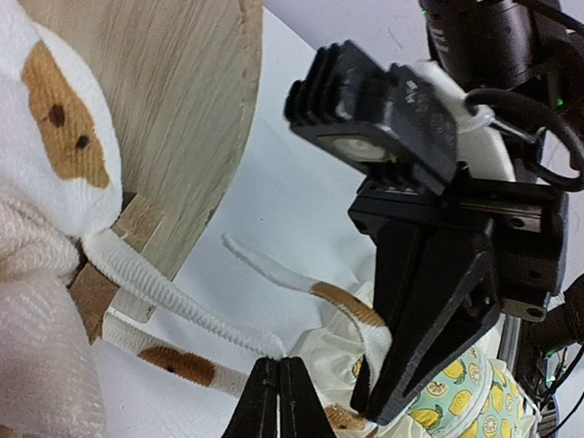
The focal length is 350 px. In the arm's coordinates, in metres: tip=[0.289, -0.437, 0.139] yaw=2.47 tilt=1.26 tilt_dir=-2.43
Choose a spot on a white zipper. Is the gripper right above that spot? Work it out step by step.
White zipper: pixel (459, 425)
Where the gripper would land: (173, 413)
Error right in the image ≈ 0.196 m
Error up in the image ≈ -0.012 m
Image right, in the arm's axes = (cos(yaw), sin(yaw)) = (cos(2.47), sin(2.47)) = (-0.783, 0.622)
Image up, in the arm's axes = (-sin(yaw), cos(yaw)) = (-0.622, -0.783)
Move = error right · image right + error up · image up = 0.196 · (-0.783, 0.622) + (-0.012) · (-0.622, -0.783) = (-0.146, 0.131) m
Target = tip + move = (0.289, -0.437) + (-0.146, 0.131) = (0.143, -0.306) m
Length of the move = √((-0.146)² + 0.131²) = 0.196 m
Lined up (within 0.02 m)? 0.196 ≥ 0.02, so no
